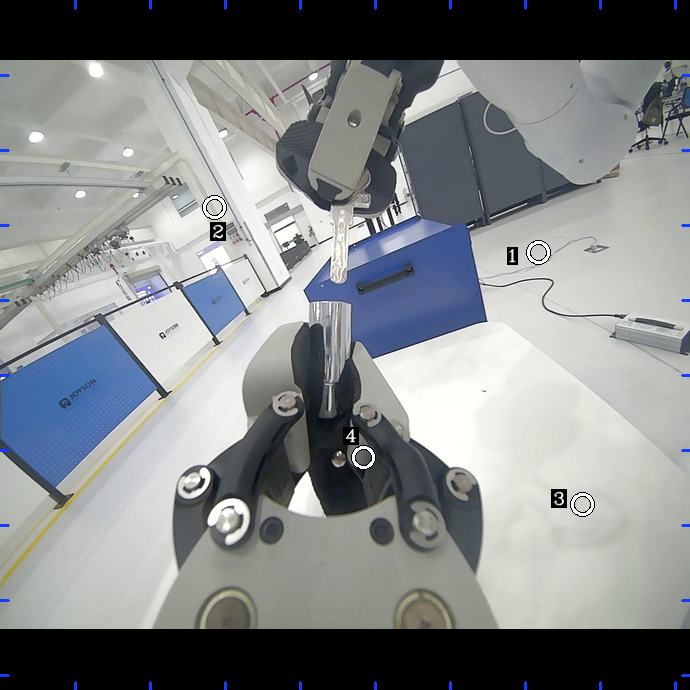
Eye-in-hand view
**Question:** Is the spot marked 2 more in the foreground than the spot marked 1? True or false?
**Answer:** False

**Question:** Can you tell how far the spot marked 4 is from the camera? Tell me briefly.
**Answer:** Maybe 0.08 meters.

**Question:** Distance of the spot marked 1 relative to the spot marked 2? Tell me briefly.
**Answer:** Best guess: 5.32 meters.

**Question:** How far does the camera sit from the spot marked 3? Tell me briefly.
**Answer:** Looks like 0.23 meters.

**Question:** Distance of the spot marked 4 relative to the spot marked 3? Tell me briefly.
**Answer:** About 0.30 meters apart.

